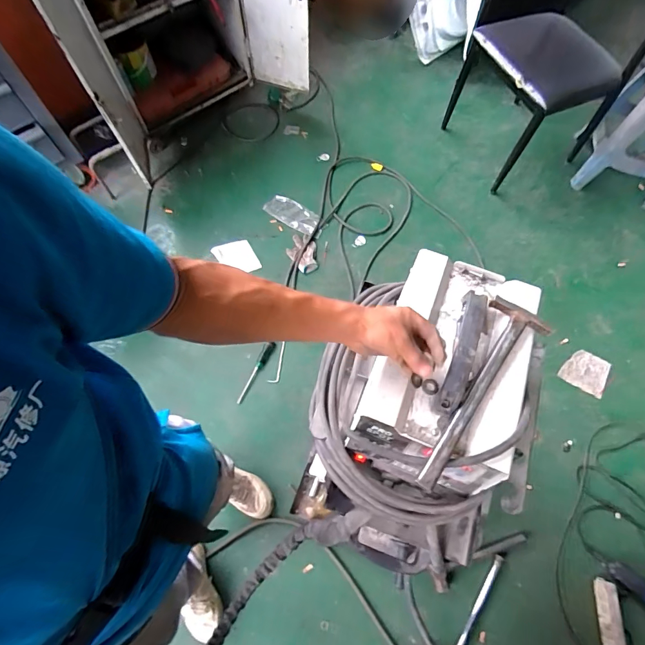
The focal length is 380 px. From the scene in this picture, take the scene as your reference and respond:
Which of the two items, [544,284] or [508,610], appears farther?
[544,284]

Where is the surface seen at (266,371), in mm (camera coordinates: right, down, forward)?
(-205, 177, 1389)

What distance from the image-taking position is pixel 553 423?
1342 mm

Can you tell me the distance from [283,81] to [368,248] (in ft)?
3.21

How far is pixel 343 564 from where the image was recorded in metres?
1.15

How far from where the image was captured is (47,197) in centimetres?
22.6

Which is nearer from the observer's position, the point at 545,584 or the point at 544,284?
the point at 545,584

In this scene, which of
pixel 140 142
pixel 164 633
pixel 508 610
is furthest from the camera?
pixel 140 142

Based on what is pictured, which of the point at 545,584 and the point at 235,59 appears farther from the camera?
the point at 235,59

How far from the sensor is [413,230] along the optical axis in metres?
1.62

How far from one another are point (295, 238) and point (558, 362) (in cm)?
113.7

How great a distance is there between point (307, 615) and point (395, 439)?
0.89 meters

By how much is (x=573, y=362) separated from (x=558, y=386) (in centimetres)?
11.7

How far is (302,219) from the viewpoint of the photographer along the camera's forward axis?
1668mm

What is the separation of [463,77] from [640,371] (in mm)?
1358

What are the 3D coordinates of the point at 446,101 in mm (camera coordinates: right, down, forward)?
(592, -1054, 1821)

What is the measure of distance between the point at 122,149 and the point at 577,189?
199.0cm

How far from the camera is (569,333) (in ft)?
4.82

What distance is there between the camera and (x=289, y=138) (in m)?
1.87

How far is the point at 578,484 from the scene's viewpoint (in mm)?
1276

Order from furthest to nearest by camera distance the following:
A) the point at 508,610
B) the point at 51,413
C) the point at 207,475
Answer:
the point at 508,610, the point at 207,475, the point at 51,413

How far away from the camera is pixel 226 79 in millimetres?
1888

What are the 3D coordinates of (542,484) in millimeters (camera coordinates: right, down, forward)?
(735, 543, 1277)
